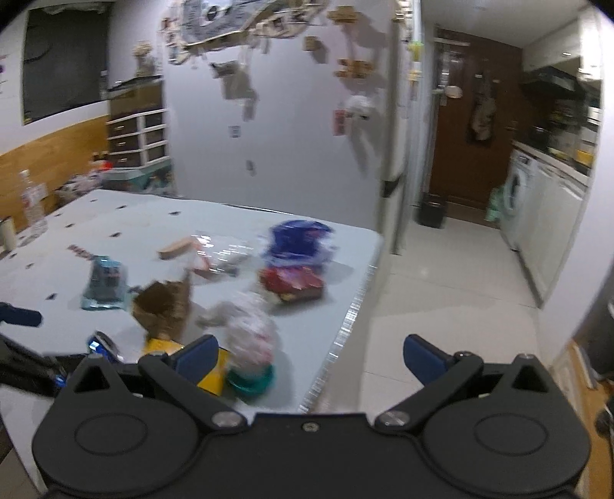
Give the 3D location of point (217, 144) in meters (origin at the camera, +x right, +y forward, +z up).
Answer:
(-0.461, 1.227, 0.590)

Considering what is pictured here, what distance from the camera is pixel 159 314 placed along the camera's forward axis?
1.180 ft

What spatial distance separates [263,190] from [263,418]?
128.4cm

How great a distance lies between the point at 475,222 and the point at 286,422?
2.96m

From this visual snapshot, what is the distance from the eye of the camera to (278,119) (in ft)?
3.46

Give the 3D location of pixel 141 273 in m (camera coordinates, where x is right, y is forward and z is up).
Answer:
(-0.315, 0.457, -0.012)

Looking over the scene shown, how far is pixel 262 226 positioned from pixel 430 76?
2484mm

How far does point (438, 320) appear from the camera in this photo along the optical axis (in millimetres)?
1405

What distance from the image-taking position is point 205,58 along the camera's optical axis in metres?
1.00

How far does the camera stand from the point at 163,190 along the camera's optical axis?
1400 mm

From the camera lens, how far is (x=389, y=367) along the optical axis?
117.3 centimetres

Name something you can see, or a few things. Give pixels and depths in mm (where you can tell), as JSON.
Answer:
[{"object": "clear bottle", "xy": [33, 203]}, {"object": "white bag", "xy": [253, 330], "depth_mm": 281}, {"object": "white tiled floor", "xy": [442, 291], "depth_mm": 1610}, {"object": "washing machine", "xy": [516, 192], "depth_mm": 1957}, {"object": "teal cup", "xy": [252, 380], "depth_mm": 276}, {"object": "dark bin", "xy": [432, 209], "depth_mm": 2299}]

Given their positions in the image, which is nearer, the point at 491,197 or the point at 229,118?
the point at 229,118

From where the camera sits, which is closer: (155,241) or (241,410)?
(241,410)

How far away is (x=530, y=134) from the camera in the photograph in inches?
73.94

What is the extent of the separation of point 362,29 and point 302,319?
1.00m

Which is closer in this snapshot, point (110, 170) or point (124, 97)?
point (124, 97)

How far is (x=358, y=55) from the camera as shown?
0.81 m
